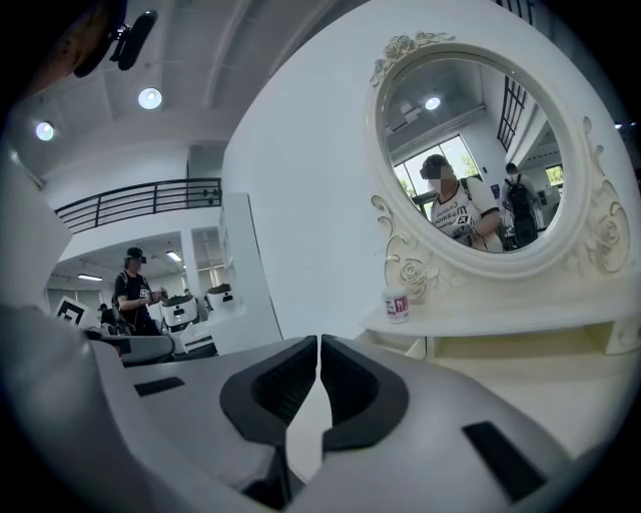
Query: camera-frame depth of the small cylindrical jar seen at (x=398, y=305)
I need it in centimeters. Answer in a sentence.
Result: The camera sees the small cylindrical jar seen at (x=398, y=305) at a depth of 29.8 centimeters.
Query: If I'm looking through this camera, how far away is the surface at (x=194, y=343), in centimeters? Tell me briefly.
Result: The surface at (x=194, y=343) is at a depth of 92.2 centimeters.
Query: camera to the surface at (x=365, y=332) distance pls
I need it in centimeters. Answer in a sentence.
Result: Relative to the camera, the surface at (x=365, y=332) sits at a depth of 35.3 centimeters.
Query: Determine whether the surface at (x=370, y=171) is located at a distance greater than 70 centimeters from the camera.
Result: nope
